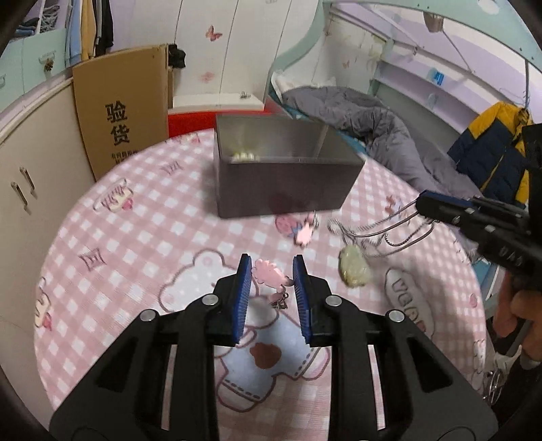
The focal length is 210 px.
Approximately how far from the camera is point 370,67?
1.611m

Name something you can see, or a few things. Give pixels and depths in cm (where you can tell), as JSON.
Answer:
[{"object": "pink flower charm", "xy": [271, 276], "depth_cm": 12.0}, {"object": "pale green pendant", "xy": [354, 271], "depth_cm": 17.5}, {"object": "chain", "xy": [383, 231]}, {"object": "cardboard box", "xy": [119, 112], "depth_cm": 66.6}, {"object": "dark grey jewelry box", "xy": [281, 170], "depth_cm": 17.1}]

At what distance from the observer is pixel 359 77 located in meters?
1.683

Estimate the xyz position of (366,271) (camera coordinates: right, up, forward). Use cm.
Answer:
(9.1, -6.0, 18.2)

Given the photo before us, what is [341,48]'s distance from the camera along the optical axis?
1.402 m

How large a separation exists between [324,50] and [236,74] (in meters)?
0.802

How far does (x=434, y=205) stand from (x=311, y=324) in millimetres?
133

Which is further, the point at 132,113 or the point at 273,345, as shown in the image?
the point at 132,113

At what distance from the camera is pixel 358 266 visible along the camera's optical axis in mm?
181

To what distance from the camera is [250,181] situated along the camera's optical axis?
17.1 centimetres

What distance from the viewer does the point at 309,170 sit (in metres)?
0.179

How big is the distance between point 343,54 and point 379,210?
6.333 ft

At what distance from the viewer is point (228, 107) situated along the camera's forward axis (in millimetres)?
1263

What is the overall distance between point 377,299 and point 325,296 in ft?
0.399

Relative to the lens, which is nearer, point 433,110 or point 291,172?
point 291,172

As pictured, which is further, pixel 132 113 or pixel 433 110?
pixel 433 110

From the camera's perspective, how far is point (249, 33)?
113.6 centimetres

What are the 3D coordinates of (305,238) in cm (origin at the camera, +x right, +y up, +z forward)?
(3.1, -2.7, 19.4)
